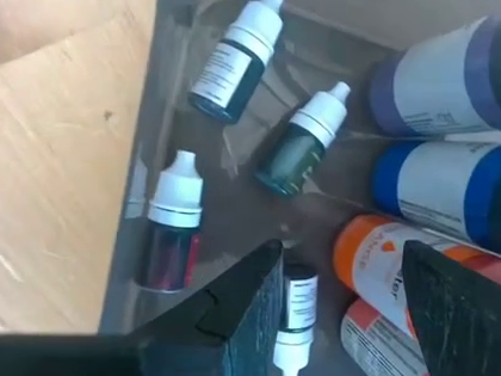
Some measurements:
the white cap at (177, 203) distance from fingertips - 6.0 cm
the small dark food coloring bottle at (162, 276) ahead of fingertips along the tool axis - 1.9 cm
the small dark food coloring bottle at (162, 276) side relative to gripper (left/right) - left
